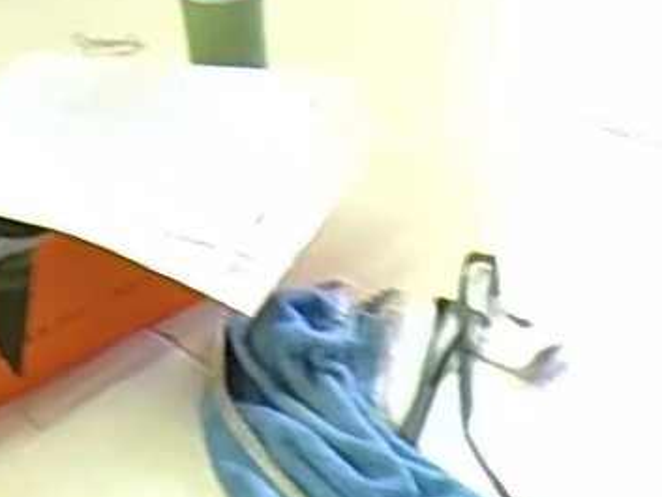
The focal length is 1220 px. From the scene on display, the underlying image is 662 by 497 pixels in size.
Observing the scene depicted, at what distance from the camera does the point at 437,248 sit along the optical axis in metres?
0.96

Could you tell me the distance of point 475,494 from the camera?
2.376 feet

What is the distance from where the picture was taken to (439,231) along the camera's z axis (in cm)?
97.5

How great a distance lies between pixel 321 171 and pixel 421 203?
0.14 meters

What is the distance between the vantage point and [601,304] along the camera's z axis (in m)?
0.92

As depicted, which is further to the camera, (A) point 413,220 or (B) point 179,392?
(A) point 413,220

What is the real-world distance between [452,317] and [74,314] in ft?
0.89

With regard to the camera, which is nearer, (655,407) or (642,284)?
(655,407)

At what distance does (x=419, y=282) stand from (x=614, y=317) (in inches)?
5.81

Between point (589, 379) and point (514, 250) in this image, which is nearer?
point (589, 379)

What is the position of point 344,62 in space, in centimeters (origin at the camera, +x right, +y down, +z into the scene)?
(1.4, -19.6, 129.9)

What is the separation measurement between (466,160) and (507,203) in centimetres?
6.4

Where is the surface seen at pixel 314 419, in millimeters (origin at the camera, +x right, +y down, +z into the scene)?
(-11, 112, 792)

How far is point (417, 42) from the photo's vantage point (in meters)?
1.34

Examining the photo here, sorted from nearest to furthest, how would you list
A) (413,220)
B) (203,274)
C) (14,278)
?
1. (14,278)
2. (203,274)
3. (413,220)

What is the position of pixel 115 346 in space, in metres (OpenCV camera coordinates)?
(-0.159, 0.072, 0.899)

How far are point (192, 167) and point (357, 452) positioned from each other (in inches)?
10.11

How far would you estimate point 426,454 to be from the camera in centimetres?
78.2

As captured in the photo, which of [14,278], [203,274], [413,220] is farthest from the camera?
[413,220]

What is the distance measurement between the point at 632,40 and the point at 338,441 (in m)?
0.73

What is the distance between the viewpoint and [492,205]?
993mm

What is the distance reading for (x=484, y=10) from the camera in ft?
4.61

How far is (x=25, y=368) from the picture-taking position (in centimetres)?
83.5
